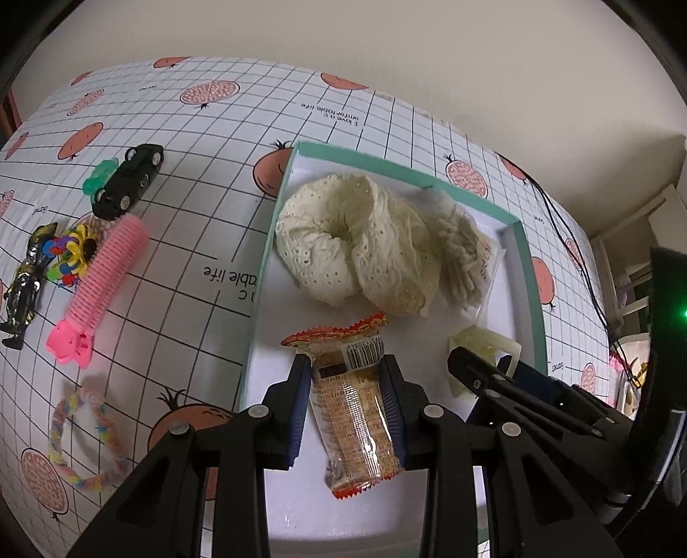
Looking through the camera, pixel (130, 273) is about 14 cm away.
Looking through the camera, pixel (486, 169) is about 31 cm away.
Looking through the camera, pixel (215, 289) is about 16 cm away.
Looking through the camera, pixel (201, 183) is about 18 cm away.
